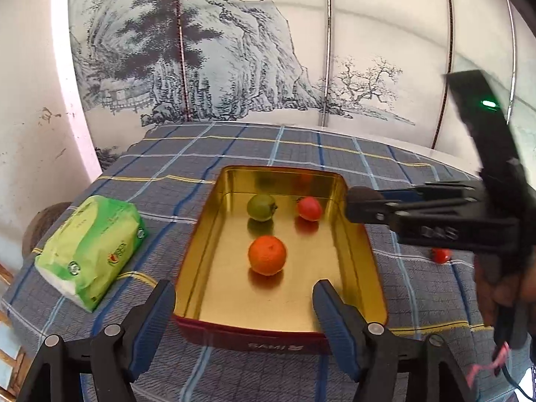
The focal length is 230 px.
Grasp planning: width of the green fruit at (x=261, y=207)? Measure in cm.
3.5 centimetres
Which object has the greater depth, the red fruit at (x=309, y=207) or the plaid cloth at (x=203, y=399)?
the red fruit
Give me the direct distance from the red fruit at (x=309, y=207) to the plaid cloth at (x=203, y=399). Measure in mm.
246 millimetres
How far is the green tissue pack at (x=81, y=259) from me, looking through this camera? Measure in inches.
7.7 inches
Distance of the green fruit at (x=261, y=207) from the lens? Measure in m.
0.285 metres
